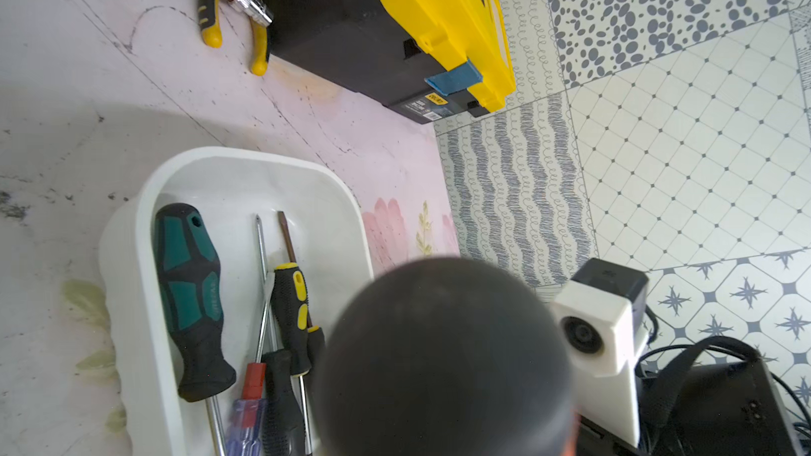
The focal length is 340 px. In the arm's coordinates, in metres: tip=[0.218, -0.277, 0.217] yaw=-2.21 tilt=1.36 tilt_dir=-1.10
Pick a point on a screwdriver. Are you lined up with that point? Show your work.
Screwdriver: pixel (187, 258)
Where the gripper would land, going straight down: (165, 443)
Error right in the image ~ -0.013 m (measured parallel to the ground, though from here the point appears right of the landing spot)
Error up in the image ~ 0.086 m
Image right, in the arm's axes = (cos(yaw), sin(yaw)) = (cos(-2.21), sin(-2.21)) = (-0.597, -0.803)
Image up, in the arm's axes = (-sin(yaw), cos(yaw)) = (0.803, -0.597)
Move = error right * image right + error up * image up = -0.013 * (-0.597, -0.803) + 0.086 * (0.803, -0.597) = (0.077, -0.041) m
Goal = tip + move = (0.218, -0.277) + (0.077, -0.041) = (0.295, -0.318) m
Length of the move = sqrt(0.077**2 + (-0.041)**2) = 0.087 m
Lined up (within 0.02 m)? 0.087 >= 0.02, so no
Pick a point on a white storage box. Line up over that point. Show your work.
White storage box: pixel (237, 183)
Where the gripper would land, going straight down: (165, 443)
Error right in the image ~ -0.003 m
Error up in the image ~ 0.153 m
Image right, in the arm's axes = (cos(yaw), sin(yaw)) = (cos(-2.21), sin(-2.21)) = (-0.597, -0.803)
Image up, in the arm's axes = (-sin(yaw), cos(yaw)) = (0.803, -0.597)
Move = error right * image right + error up * image up = -0.003 * (-0.597, -0.803) + 0.153 * (0.803, -0.597) = (0.125, -0.089) m
Goal = tip + move = (0.218, -0.277) + (0.125, -0.089) = (0.343, -0.366) m
Length of the move = sqrt(0.125**2 + (-0.089)**2) = 0.153 m
Lined up before the move (within 0.02 m)? 0.153 >= 0.02, so no
